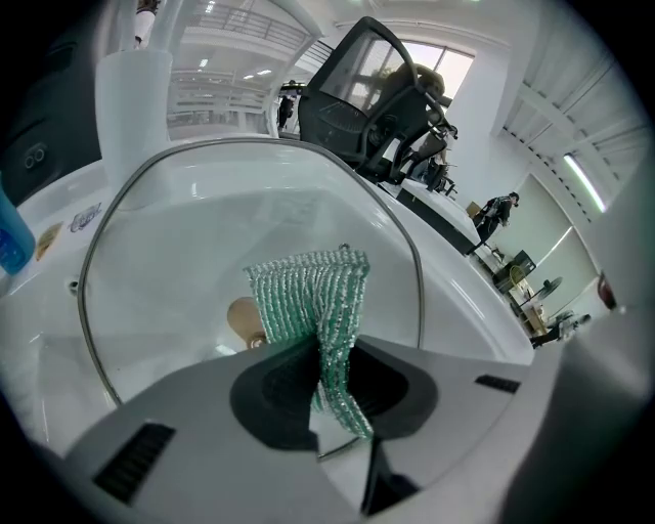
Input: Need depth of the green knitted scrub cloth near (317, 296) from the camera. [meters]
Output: 0.094
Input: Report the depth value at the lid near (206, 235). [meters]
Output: 0.123
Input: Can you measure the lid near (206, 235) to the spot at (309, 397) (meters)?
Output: 0.161
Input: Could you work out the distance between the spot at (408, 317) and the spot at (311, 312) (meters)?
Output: 0.122
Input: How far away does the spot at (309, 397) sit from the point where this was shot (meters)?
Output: 0.086
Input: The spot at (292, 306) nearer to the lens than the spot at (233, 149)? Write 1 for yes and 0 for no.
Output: 1
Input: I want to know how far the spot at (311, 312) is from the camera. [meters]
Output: 0.095
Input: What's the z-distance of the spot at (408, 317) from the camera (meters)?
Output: 0.156
